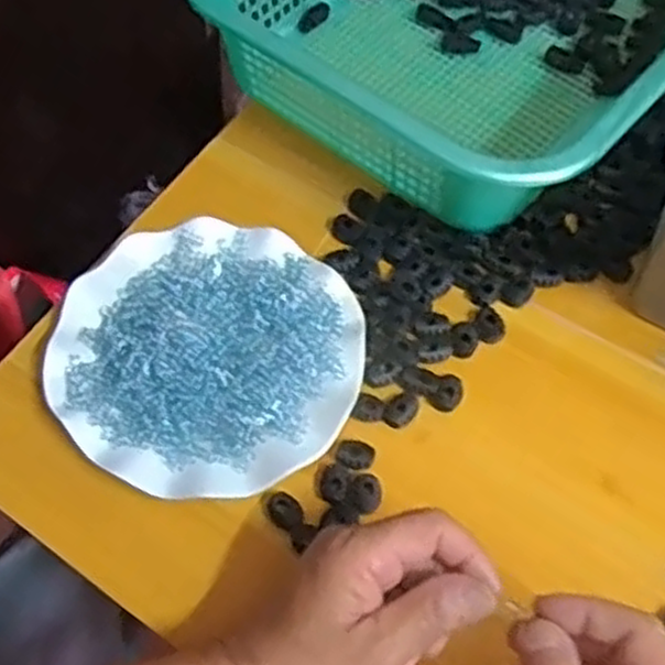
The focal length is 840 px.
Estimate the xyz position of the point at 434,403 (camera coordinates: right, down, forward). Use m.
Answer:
(0.058, 0.042, 0.510)

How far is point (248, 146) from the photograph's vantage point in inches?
24.03

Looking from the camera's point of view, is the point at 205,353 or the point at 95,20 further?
the point at 95,20

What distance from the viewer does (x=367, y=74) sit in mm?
635

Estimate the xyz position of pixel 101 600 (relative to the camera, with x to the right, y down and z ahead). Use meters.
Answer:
(-0.149, 0.173, 0.521)

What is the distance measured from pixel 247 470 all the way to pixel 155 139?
2.048ft

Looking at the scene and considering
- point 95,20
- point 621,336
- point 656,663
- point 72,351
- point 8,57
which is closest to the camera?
point 656,663

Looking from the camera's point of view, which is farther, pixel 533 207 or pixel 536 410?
pixel 533 207

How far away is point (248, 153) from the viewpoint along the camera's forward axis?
2.005 ft

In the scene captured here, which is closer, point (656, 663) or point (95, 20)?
point (656, 663)

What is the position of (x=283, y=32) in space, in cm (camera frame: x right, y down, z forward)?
(-4.0, -22.9, 65.1)

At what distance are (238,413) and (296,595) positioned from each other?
0.406 ft

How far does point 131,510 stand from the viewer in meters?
0.472

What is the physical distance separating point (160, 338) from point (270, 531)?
0.129 meters

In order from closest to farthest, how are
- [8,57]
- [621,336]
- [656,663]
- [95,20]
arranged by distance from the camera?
1. [656,663]
2. [621,336]
3. [8,57]
4. [95,20]

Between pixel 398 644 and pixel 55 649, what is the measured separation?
24.8 centimetres

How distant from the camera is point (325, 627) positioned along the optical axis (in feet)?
1.222

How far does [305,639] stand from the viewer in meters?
0.374

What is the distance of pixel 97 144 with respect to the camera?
92.5cm

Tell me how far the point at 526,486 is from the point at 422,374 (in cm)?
8.6

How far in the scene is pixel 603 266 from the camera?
56.8 centimetres

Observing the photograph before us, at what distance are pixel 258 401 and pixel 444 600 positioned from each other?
0.508 ft

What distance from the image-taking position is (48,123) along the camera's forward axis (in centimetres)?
85.2
